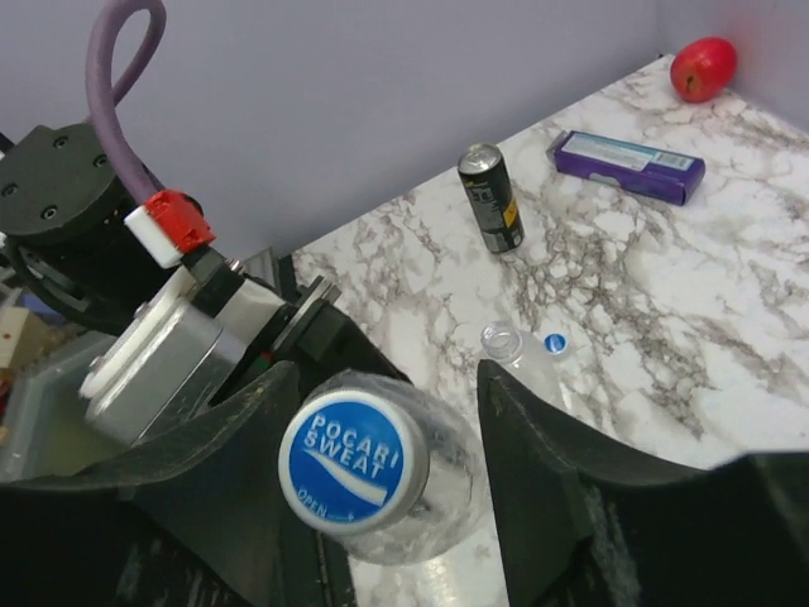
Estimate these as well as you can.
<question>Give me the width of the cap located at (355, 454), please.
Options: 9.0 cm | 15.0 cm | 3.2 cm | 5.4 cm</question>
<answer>3.2 cm</answer>
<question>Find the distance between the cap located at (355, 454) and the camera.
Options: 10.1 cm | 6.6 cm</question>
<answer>10.1 cm</answer>
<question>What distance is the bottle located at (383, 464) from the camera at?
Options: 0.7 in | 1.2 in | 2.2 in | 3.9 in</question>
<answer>3.9 in</answer>
